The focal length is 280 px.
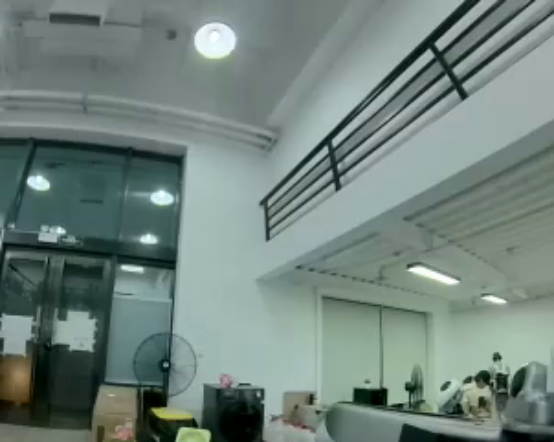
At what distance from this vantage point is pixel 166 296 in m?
3.940

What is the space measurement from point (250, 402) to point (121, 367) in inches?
75.96

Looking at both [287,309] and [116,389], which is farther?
[287,309]

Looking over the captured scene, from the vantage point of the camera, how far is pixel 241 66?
180.97 inches

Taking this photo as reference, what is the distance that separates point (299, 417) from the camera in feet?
12.221

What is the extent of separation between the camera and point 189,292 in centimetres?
391.0

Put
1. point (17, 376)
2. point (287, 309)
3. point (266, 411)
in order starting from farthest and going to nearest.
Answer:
point (287, 309), point (266, 411), point (17, 376)

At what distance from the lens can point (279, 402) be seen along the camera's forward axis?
3.871m

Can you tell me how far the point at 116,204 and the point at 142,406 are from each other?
3.297 m

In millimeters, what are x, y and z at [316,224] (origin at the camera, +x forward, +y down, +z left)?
(3572, 39, -471)

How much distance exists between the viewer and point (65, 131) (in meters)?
3.985

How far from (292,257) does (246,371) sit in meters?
1.834

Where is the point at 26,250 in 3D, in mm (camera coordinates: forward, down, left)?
(3085, 190, 3642)

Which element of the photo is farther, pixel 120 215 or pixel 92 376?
pixel 120 215

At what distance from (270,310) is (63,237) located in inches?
138.49

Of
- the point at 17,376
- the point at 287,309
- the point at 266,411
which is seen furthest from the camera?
the point at 287,309

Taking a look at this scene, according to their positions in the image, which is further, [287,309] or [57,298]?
[287,309]

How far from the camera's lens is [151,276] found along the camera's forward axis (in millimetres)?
3959

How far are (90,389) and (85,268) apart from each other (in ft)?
6.068

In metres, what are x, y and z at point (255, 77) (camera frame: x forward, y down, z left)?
(4.754, -2.366, 0.234)

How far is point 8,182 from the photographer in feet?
11.148

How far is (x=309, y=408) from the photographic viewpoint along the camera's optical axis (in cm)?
373.9

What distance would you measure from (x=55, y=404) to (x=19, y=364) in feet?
2.662
